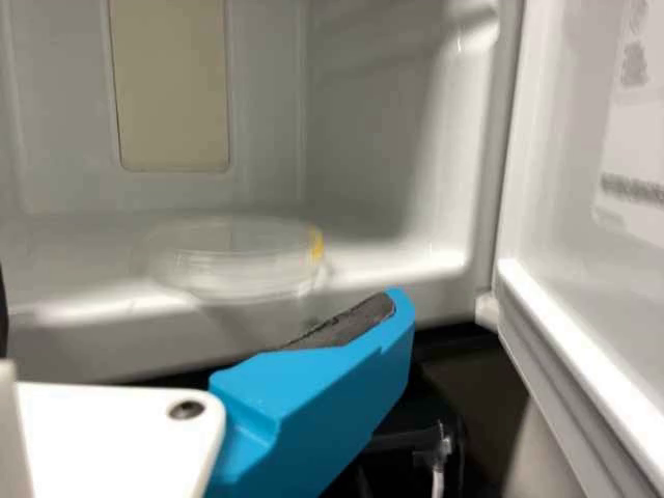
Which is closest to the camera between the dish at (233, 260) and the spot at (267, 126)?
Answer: the dish at (233, 260)
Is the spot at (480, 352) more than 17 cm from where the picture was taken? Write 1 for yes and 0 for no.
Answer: 1
